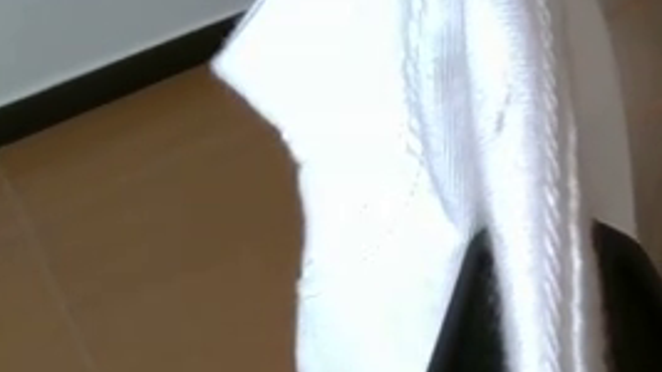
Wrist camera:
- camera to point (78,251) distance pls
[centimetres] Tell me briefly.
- 178 centimeters.
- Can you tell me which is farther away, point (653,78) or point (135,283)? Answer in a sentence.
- I think point (135,283).
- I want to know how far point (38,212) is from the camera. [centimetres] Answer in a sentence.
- It's about 188 centimeters away.
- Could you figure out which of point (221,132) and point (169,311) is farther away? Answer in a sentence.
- It would be point (221,132).
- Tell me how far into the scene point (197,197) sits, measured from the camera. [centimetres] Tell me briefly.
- Somewhere near 186 centimeters.
